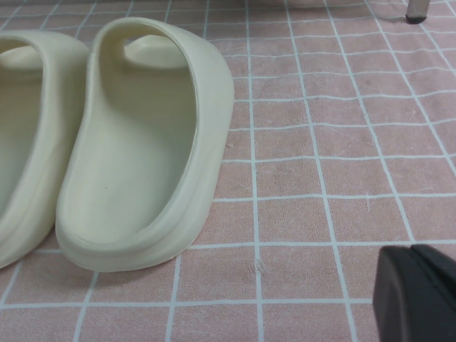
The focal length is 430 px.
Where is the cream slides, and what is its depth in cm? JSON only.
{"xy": [79, 147], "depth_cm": 28.8}
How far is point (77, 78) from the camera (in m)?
0.34
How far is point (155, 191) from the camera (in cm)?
28.4
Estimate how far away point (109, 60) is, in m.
0.34
